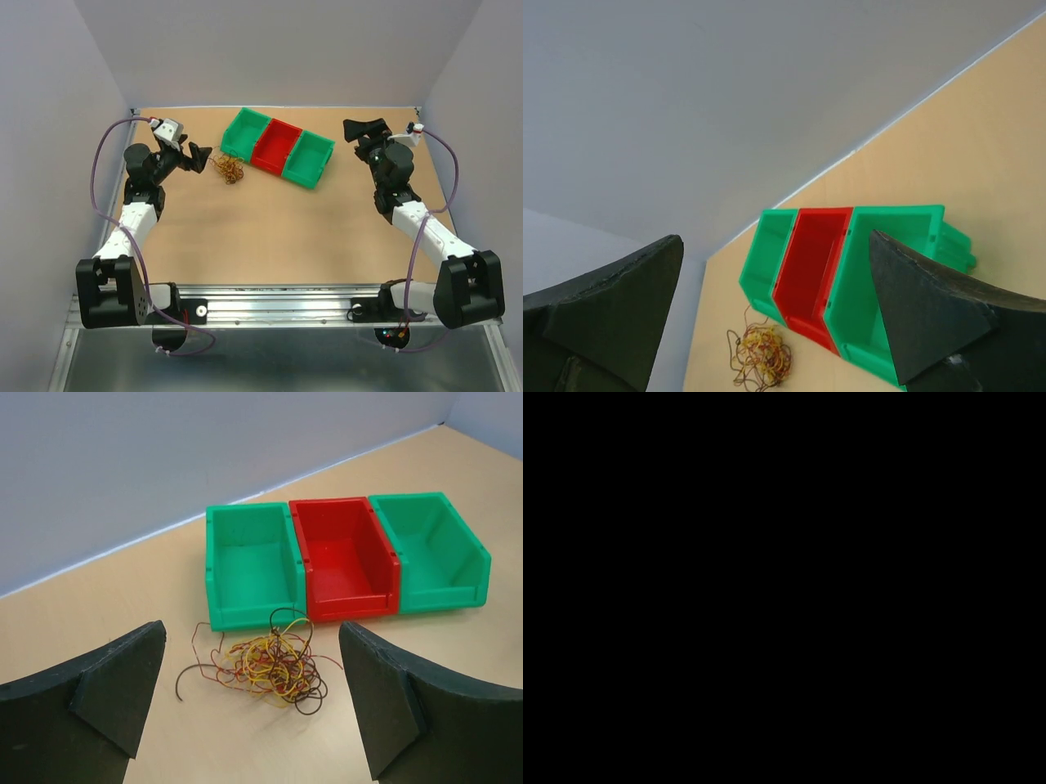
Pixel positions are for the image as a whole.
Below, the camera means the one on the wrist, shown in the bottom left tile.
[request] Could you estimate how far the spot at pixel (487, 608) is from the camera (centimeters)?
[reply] 45.0 cm, roughly.
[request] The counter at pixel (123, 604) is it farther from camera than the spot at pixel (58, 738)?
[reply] Yes.
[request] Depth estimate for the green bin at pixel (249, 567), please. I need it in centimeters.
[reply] 49.1 cm or so.
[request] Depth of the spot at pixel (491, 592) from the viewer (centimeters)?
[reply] 46.8 cm from the camera.
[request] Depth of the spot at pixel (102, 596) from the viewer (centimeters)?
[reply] It's 46.2 cm away.
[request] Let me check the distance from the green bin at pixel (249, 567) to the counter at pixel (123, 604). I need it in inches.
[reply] About 7.5 in.
